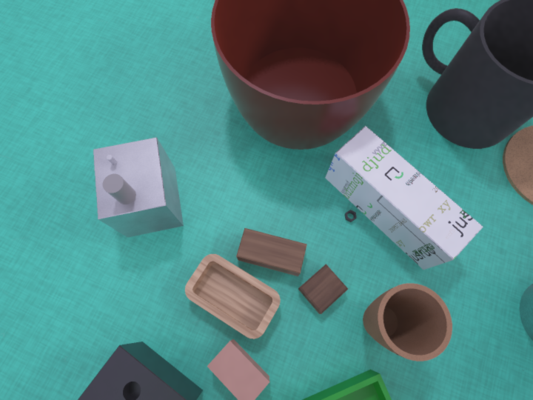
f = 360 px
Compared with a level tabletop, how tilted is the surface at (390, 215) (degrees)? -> Approx. 90°
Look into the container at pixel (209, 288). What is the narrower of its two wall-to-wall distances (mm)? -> Approx. 30 millimeters
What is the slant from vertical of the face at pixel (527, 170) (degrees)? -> Approx. 90°
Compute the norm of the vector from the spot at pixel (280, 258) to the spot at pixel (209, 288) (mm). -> Approx. 68 millimeters
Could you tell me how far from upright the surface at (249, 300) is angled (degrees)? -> Approx. 90°
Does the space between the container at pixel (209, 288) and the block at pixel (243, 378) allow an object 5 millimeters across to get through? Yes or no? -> Yes
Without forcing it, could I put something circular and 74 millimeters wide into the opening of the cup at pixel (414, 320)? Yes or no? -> No
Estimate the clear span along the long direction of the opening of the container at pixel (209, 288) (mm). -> Approx. 63 millimeters
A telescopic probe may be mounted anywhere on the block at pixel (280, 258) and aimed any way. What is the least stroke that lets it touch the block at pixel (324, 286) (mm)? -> Approx. 8 millimeters
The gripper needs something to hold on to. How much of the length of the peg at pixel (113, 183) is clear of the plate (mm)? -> Approx. 26 millimeters
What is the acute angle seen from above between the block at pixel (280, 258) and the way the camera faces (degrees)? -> Approx. 75°
